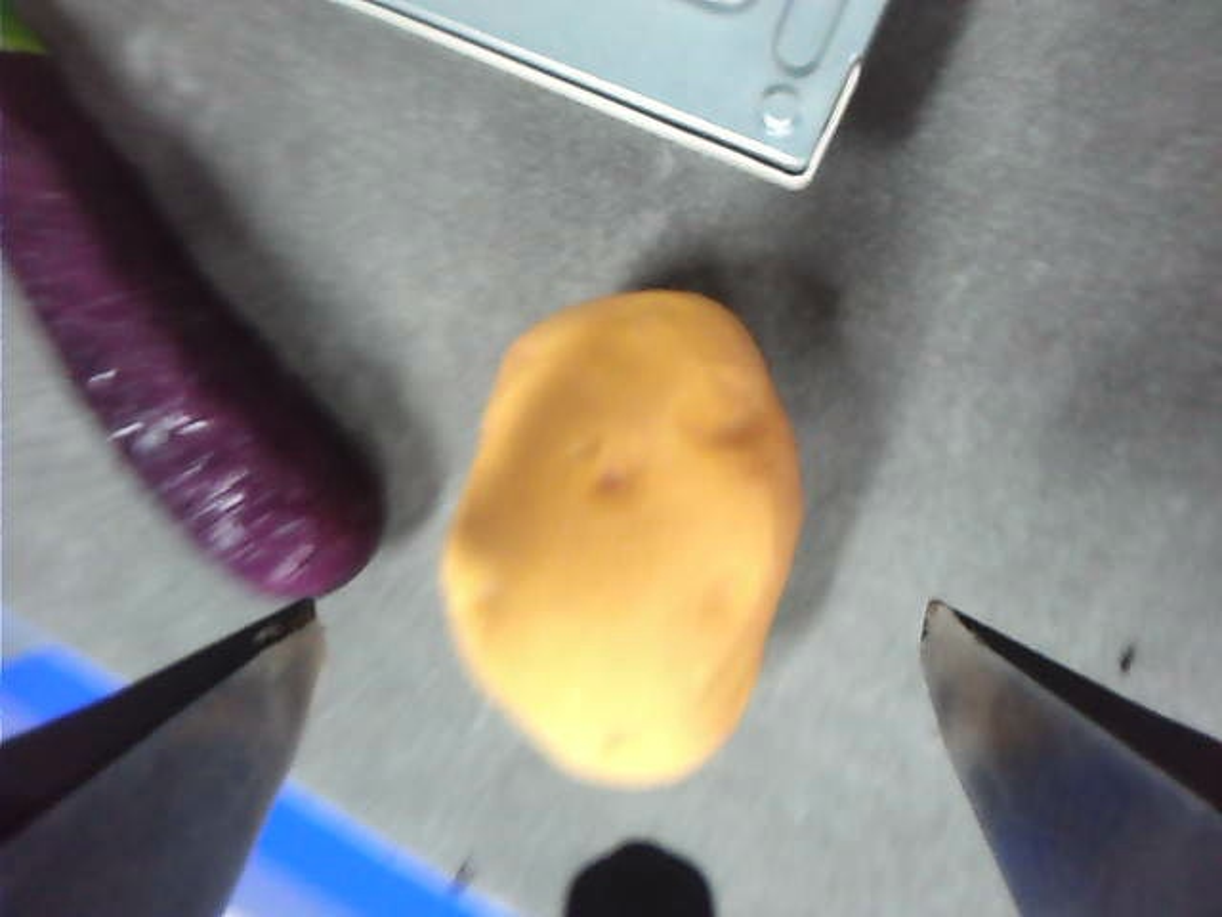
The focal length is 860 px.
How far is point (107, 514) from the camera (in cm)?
23.2
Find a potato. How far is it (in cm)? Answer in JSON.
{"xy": [627, 530], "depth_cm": 13.9}
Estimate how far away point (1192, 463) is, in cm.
16.9
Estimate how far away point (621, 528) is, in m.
0.14
